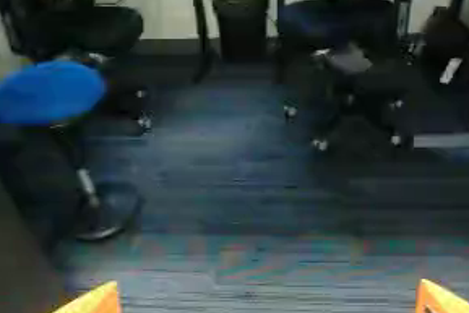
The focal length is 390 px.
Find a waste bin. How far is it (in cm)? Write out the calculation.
Pixel: (240, 10)
Opposite edges: (219, 25), (265, 25)
Size in the image = 265 - 219 = 46 px
True size ~ 30.5 cm
Distance from the camera = focal length * true size / size in the image = 390 * 30.5 / 46 = 258.6 cm
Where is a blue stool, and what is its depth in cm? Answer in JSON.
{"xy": [46, 98], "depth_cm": 110.5}
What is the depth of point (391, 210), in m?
1.502
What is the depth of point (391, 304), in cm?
118.4
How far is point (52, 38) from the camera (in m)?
1.692
